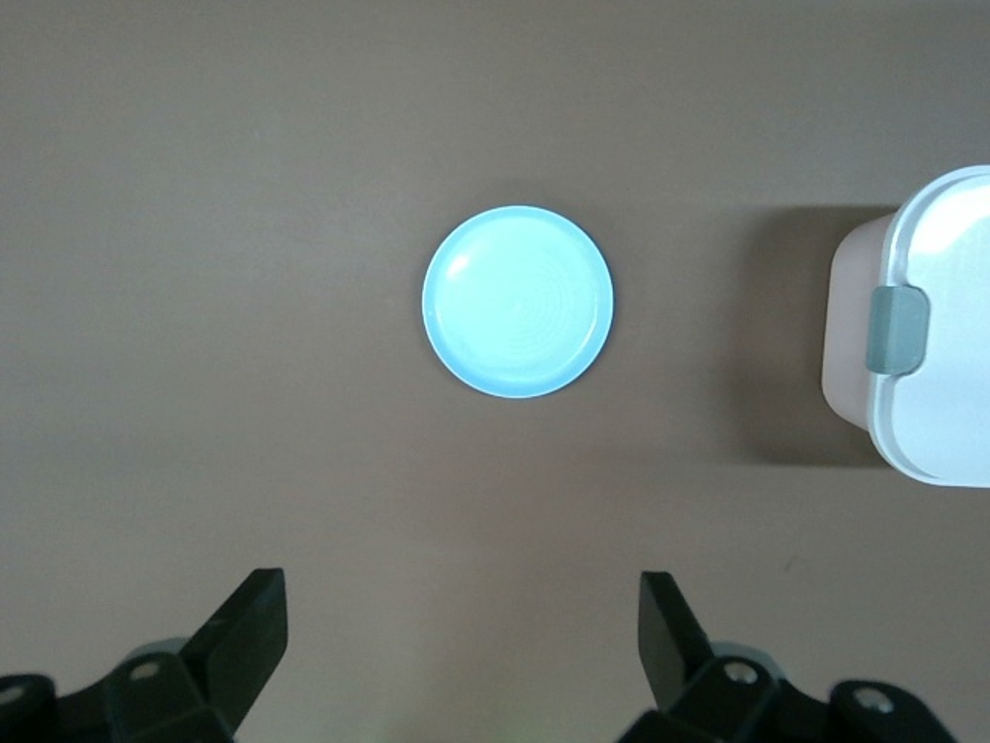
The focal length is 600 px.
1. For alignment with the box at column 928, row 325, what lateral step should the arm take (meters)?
Right 0.326 m.
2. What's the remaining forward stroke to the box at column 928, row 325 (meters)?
0.282 m.
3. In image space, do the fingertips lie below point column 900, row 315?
Yes.
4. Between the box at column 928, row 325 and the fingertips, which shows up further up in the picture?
The box at column 928, row 325.
